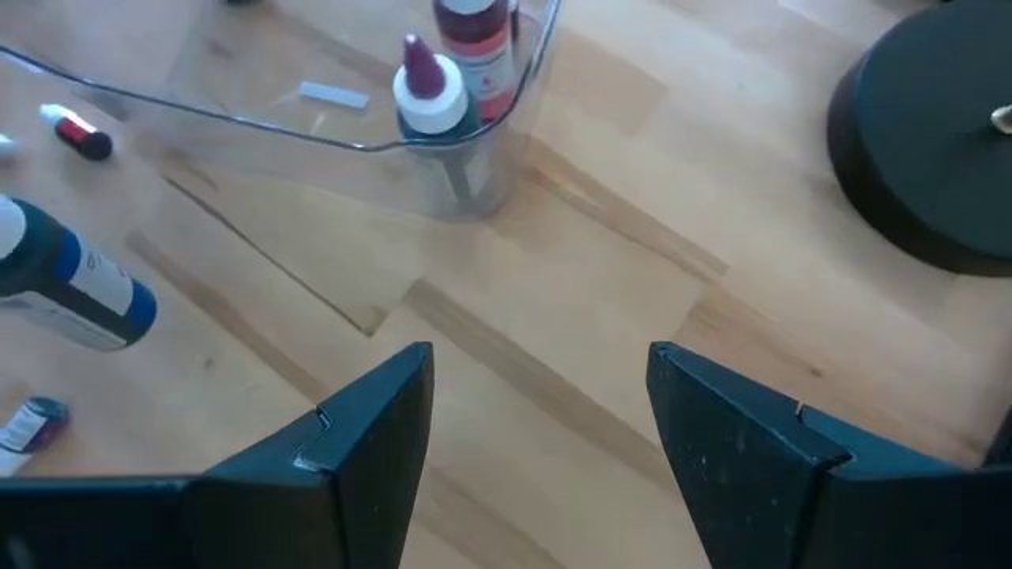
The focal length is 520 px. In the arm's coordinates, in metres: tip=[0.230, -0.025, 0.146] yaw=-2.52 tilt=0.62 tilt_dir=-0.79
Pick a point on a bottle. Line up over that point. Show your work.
Bottle: at (68, 290)
Where the gripper would land: (558, 396)
Error right in the picture ~ -0.186 m
Error up in the picture ~ 0.036 m
Picture right, in the arm's axes = (cos(yaw), sin(yaw)) = (cos(-2.52), sin(-2.52)) = (-0.813, -0.582)
Picture up, in the arm's axes = (-sin(yaw), cos(yaw)) = (0.582, -0.813)
Move = error right * picture right + error up * picture up = -0.186 * (-0.813, -0.582) + 0.036 * (0.582, -0.813) = (0.172, 0.079) m
Goal = tip + move = (0.230, -0.025) + (0.172, 0.079) = (0.402, 0.054) m
Length of the move = sqrt(0.172**2 + 0.079**2) = 0.189 m
Lined up before moving (within 0.02 m)? 0.189 >= 0.02, so no
